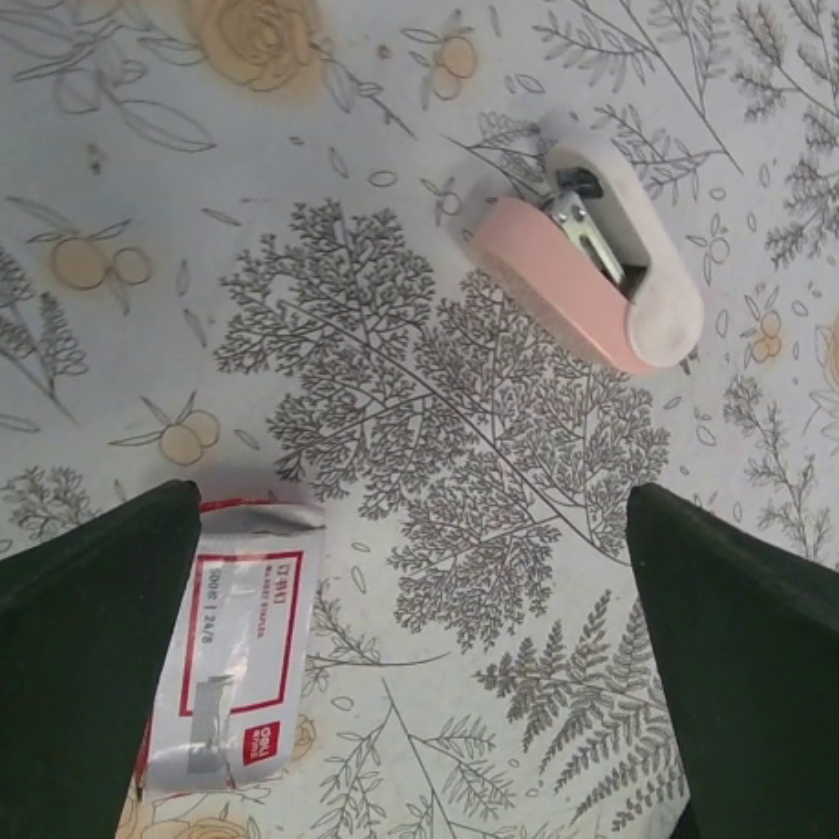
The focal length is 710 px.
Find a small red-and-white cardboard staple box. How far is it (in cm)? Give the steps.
Location: (244, 647)
Endpoints: (209, 790), (253, 499)
Apparent span = √((253 − 209)² + (790 − 499)²) = 294 px
True span ≈ 7.3 cm
Depth = focal length × true span / apparent span = 710 × 7.3 / 294 = 17.6 cm
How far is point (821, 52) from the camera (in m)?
0.230
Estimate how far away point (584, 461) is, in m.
0.225
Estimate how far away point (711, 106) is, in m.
0.217
